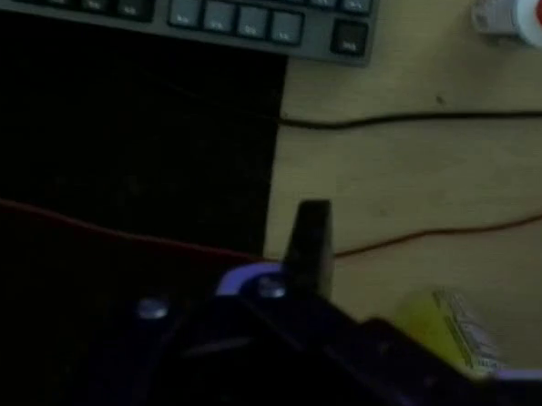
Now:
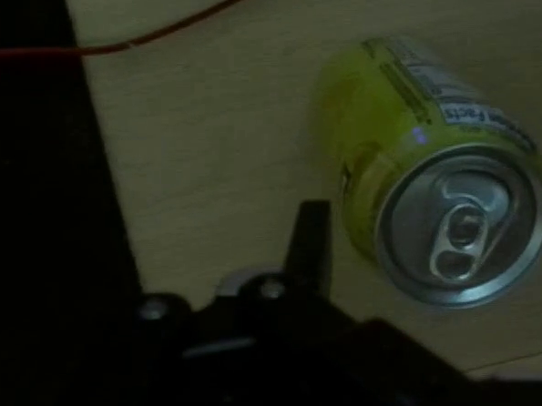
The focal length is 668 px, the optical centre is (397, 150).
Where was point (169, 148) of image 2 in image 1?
hidden
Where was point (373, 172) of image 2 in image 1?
hidden
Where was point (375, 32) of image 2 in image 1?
[441, 285]
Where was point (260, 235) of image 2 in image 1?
hidden
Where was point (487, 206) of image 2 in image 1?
out of view
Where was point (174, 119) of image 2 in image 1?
hidden
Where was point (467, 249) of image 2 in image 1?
out of view
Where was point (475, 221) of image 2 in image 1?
out of view
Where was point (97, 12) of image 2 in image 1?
[280, 240]
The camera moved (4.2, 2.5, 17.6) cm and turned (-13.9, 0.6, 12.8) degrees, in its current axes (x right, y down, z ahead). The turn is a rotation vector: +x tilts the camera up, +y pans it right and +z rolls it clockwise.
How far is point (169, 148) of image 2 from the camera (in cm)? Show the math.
Same point in image 1: hidden, so can't triangulate
Depth: about 29.7 cm
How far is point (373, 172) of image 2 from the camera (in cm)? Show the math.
Same point in image 1: hidden, so can't triangulate
Depth: about 19.3 cm
